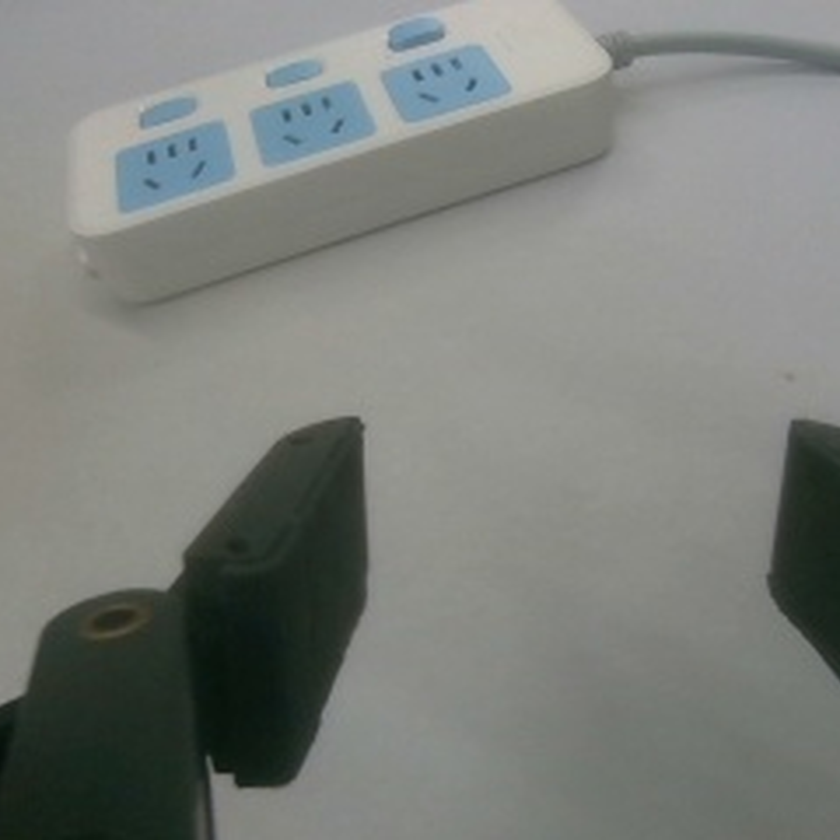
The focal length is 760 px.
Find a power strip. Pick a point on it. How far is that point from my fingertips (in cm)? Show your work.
Where the fingertips would meet: at (562, 464), depth: about 11.2 cm
Power strip: at (309, 148), depth: about 21.8 cm
Forward = object depth - fingertip depth = 21.8 - 11.2 = 10.6 cm
Right of the fingertips: about -6.4 cm
Down from the fingertips: about -8.4 cm
Distance = sqrt(forward^2 + right^2 + down^2) = sqrt(10.6^2 + (-6.4)^2 + (-8.4)^2) = 15.0 cm
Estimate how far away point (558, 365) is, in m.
0.199
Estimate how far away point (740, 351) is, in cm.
19.4
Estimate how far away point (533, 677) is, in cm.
15.2
